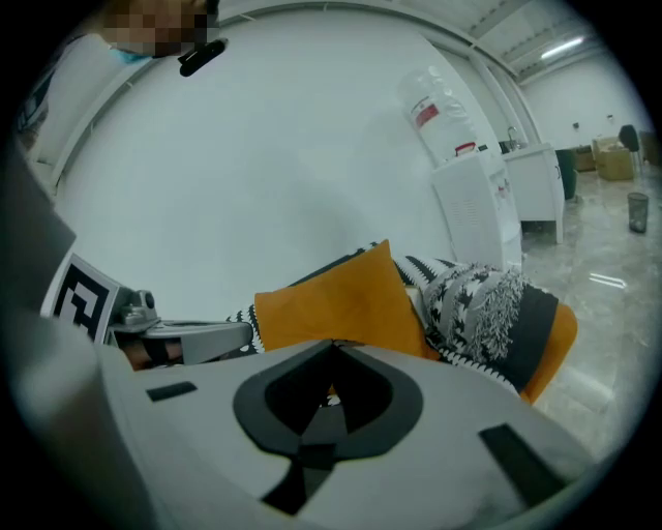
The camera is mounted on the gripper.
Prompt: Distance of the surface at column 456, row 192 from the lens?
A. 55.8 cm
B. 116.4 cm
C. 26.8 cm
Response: A. 55.8 cm

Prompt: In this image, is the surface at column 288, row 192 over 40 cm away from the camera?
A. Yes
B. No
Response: A. Yes

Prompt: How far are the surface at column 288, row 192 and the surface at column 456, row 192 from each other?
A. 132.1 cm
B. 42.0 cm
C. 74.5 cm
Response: C. 74.5 cm

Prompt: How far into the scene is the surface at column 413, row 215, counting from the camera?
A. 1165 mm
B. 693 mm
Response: B. 693 mm

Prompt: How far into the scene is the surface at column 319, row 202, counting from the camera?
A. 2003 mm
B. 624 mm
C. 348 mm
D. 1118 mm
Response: B. 624 mm

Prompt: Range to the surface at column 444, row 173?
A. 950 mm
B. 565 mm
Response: B. 565 mm

